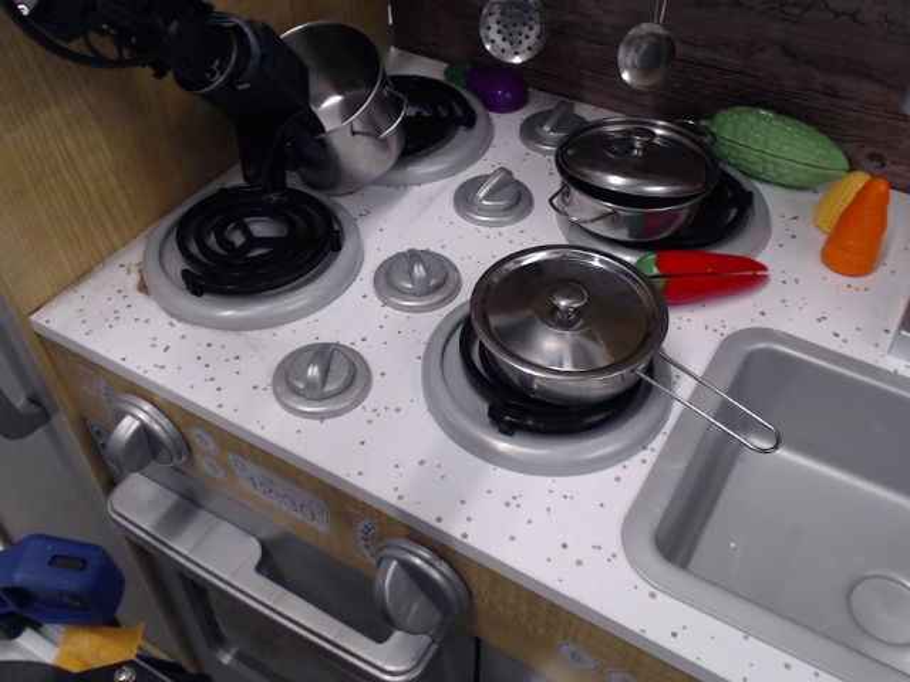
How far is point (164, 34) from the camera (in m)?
0.430
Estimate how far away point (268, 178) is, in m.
0.511
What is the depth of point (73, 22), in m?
0.339
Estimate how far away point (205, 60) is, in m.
0.445
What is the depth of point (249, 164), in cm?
49.6
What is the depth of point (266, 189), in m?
0.512
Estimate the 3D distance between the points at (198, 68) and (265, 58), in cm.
3.5
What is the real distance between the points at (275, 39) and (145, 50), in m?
0.066
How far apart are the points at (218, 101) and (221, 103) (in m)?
0.002
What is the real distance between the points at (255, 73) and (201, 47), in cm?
3.0
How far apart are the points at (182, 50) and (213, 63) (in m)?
0.022
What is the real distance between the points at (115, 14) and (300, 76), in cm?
14.0
